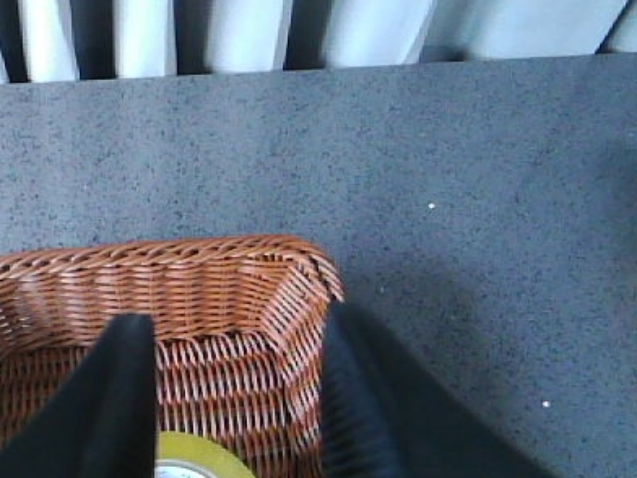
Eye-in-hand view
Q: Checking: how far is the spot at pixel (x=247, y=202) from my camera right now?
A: The spot at pixel (x=247, y=202) is at a depth of 23.3 inches.
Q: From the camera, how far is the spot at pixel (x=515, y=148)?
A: In camera coordinates, the spot at pixel (x=515, y=148) has a depth of 26.2 inches.
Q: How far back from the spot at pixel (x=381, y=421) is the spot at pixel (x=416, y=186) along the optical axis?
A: Subtracting the depth of the spot at pixel (x=381, y=421) from that of the spot at pixel (x=416, y=186) gives 21.4 inches.
